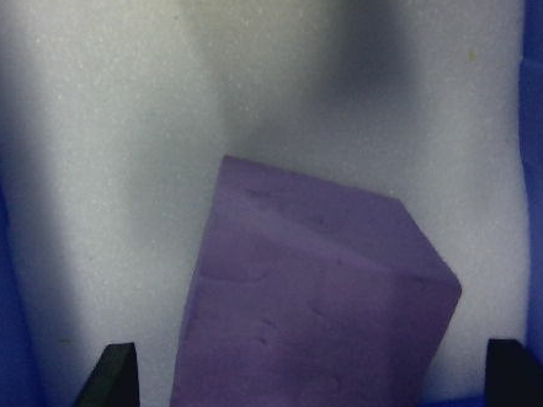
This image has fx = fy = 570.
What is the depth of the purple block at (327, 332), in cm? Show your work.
True span ≈ 6.0 cm
Endpoints: (189, 298), (431, 358)
Apparent span = sqrt((431 - 189)^2 + (358 - 298)^2) = 249 px
Depth = focal length * true span / apparent span = 570 * 6.0 / 249 = 13.7 cm
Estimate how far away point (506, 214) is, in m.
0.189
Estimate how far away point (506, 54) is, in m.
0.176
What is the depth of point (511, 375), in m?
0.120
